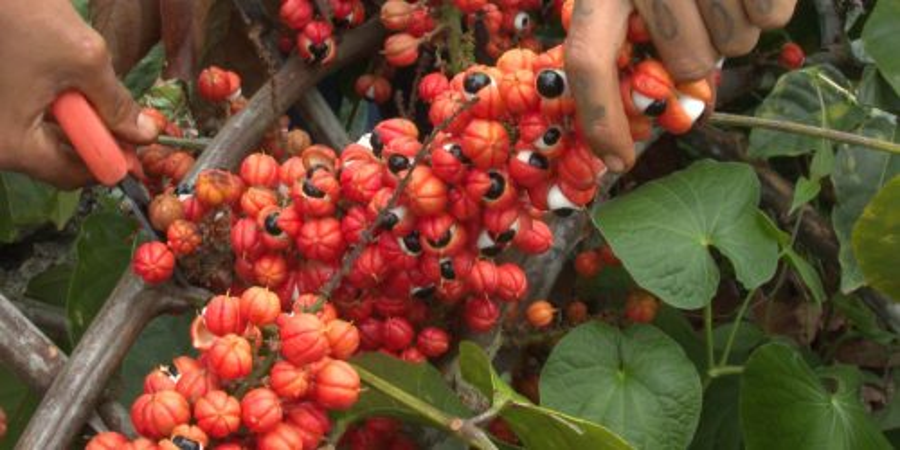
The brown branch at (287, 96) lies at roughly 85 cm from the camera.
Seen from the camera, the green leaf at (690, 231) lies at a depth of 85 cm.
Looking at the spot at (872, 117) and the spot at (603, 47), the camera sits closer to the spot at (603, 47).
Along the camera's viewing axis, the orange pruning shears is 70 cm out.
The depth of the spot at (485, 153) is 69 cm.
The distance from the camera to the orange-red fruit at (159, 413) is 67 cm.
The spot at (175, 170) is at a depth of 83 cm.
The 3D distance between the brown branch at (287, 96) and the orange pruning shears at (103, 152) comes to 16 cm.
